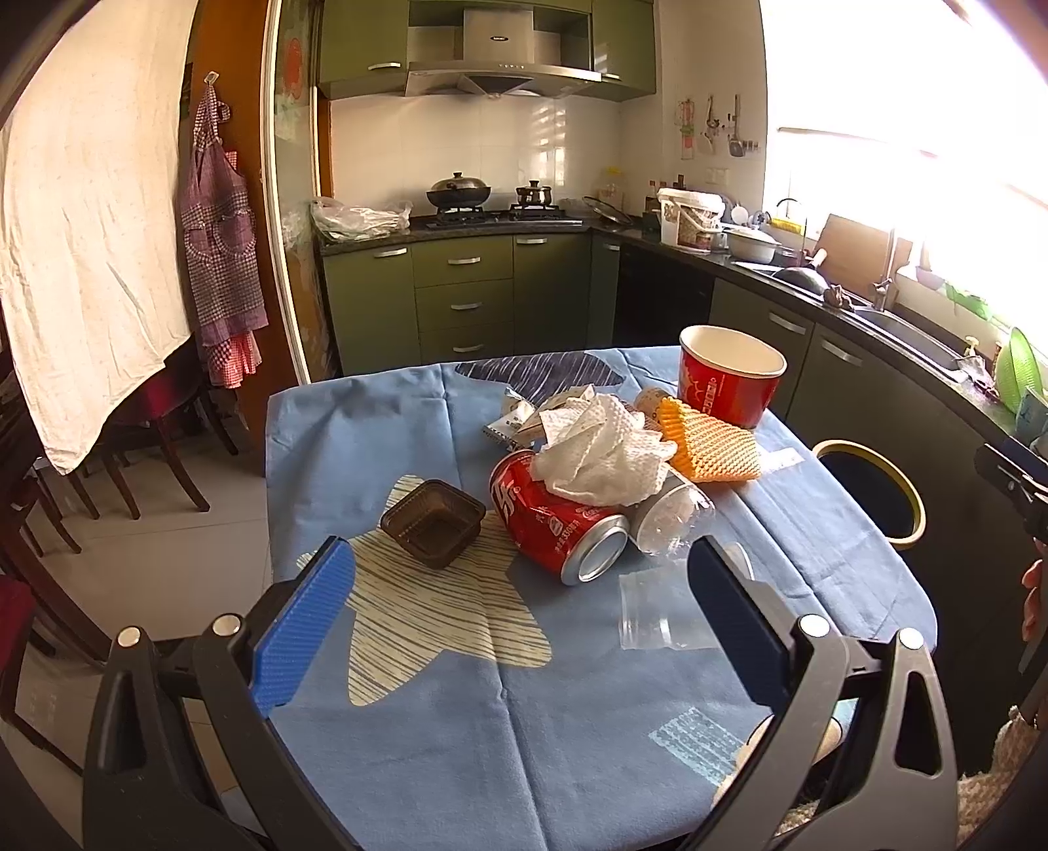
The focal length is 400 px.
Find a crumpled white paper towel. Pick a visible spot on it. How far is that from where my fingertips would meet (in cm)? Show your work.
Where the fingertips would meet: at (519, 534), depth ≈ 13.1 cm
Crumpled white paper towel: at (598, 452), depth ≈ 29.1 cm
Forward = object depth - fingertip depth = 29.1 - 13.1 = 16.0 cm
Right of the fingertips ≈ 5.8 cm
Down from the fingertips ≈ -1.8 cm
Straight-line distance = √(forward² + right² + down²) = √(16.0² + 5.8² + (-1.8)²) = 17.1 cm
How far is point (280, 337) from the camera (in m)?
1.123
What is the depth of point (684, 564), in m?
0.297
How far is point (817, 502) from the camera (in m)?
0.347
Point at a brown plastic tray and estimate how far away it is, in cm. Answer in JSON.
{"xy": [433, 530], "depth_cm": 33.4}
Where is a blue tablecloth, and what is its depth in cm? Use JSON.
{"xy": [589, 732], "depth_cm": 19.3}
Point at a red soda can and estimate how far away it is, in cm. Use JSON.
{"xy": [557, 523], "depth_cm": 27.2}
